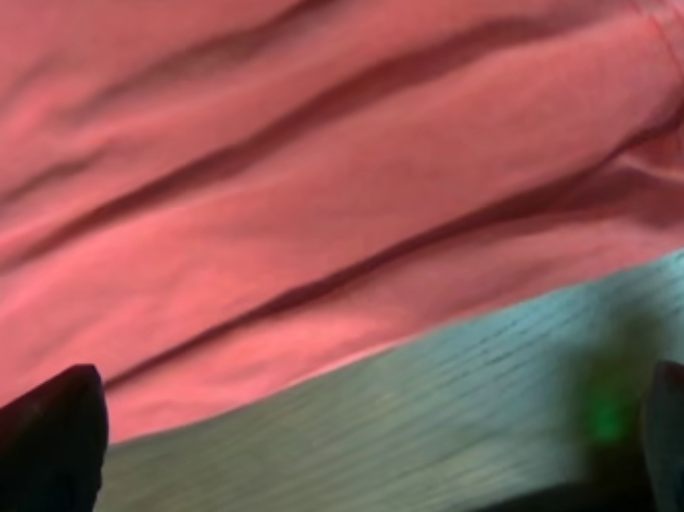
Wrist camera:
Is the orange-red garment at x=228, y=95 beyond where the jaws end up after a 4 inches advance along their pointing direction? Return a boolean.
true
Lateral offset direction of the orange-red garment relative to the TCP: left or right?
left
